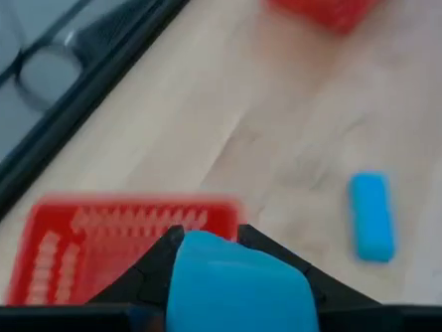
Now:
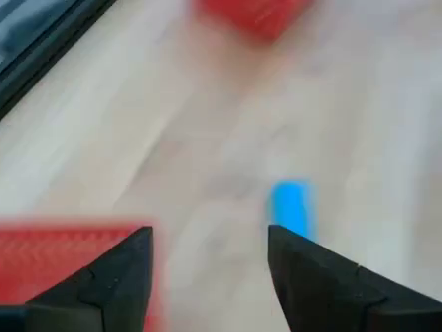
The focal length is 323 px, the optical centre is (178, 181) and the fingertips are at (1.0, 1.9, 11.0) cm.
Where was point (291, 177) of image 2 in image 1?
[370, 169]
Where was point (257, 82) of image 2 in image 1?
[333, 73]
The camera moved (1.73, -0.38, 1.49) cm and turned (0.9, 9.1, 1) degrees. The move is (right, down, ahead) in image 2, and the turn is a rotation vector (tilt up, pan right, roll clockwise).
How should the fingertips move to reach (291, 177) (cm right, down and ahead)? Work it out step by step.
Same point in image 1: (370, 169)
Lens distortion: small, but there's too little parallax to triangulate reliably
Depth: about 23.0 cm
Right of the camera = (x - centre x) * depth / focal length = (291 - 178) * 23.0 / 323 = 8.0 cm
Down from the camera = (y - centre y) * depth / focal length = (177 - 181) * 23.0 / 323 = -0.3 cm
Offset = (right, down, depth) - fingertips = (8.0, -0.3, 23.0) - (1.0, 1.9, 11.0) = (7.0, -2.2, 12.0) cm
Would closing now pinch that exact spot? no
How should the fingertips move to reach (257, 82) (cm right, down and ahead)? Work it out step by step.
Same point in image 1: (333, 73)
Lens distortion: small
Without the rotation = (333, 73) rotated by (-0.9, -9.1, -1) degrees = (272, 83)
Shift in x = 272 - 257 = 15 px
Pixels from centre = 272 - 178 = 94 px
Depth = (focal length * move right - pixels from centre * move ahead) / shift = (323 * 1.73 - 94 * 1.49) / 15 = (558.79 - 140.06) / 15 = 418.73 / 15 = 27.9 cm
Right of the camera = (x - centre x) * depth / focal length = (257 - 178) * 27.9 / 323 = 6.8 cm
Down from the camera = (y - centre y) * depth / focal length = (82 - 181) * 27.9 / 323 = -8.6 cm
Offset = (right, down, depth) - fingertips = (6.8, -8.6, 27.9) - (1.0, 1.9, 11.0) = (5.8, -10.5, 16.9) cm
Would closing now pinch that exact spot? no
